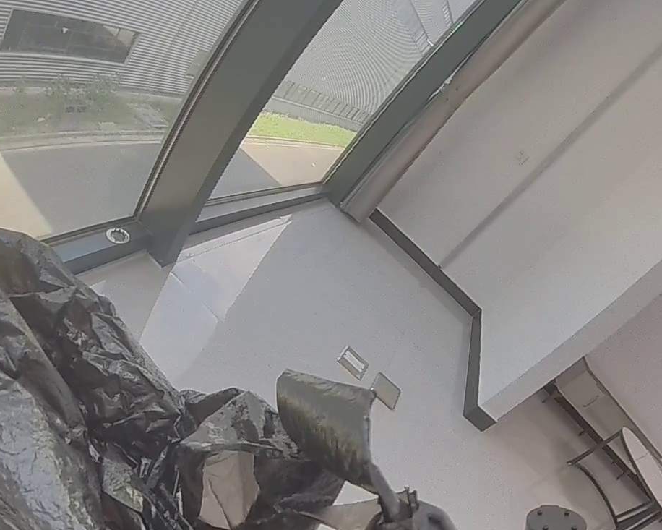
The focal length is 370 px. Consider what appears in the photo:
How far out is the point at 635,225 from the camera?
1412 mm

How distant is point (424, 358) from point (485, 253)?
1.082 meters

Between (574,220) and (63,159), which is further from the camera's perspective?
(574,220)

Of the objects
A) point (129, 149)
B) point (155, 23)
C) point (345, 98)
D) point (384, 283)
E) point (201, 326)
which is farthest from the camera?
point (384, 283)

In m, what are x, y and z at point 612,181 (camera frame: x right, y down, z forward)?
(1.763, -0.595, 1.970)

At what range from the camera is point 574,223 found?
213.1 cm

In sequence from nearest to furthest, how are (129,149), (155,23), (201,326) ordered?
(155,23) < (129,149) < (201,326)

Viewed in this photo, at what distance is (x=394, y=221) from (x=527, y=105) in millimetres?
1178

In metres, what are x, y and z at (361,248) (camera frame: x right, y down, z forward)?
(0.175, -0.098, 2.197)

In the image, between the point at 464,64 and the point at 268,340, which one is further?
the point at 464,64

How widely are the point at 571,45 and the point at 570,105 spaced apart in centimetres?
39.2

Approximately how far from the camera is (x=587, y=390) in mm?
2076

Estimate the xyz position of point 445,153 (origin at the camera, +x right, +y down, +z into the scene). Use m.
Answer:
(0.730, -0.746, 2.362)

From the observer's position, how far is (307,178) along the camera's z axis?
2.160 meters

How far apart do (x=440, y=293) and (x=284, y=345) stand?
153.4 cm

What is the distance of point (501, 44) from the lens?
181.2 cm

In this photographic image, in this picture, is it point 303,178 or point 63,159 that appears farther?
point 303,178

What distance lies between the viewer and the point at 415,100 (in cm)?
208.9

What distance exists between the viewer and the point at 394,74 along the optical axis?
1893 millimetres

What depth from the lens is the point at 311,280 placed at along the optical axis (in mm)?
1627

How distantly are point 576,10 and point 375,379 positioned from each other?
8.165 ft

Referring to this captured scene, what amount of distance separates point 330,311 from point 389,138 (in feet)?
3.979

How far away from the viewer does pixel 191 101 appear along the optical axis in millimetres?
946
